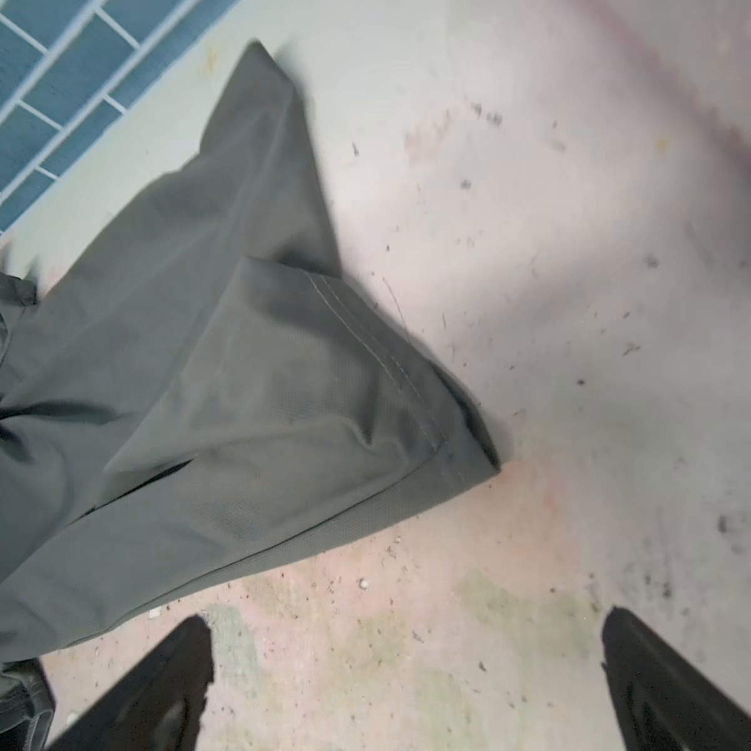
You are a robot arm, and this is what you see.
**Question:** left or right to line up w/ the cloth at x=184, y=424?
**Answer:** Left, I think.

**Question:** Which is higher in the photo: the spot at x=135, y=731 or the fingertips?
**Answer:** In the photo, the fingertips appear higher than the spot at x=135, y=731.

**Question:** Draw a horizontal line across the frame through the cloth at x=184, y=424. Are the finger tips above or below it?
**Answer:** The finger tips appear below the cloth at x=184, y=424 in the frame.

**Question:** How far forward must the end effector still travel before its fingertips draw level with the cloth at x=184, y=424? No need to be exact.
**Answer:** About 13 cm.

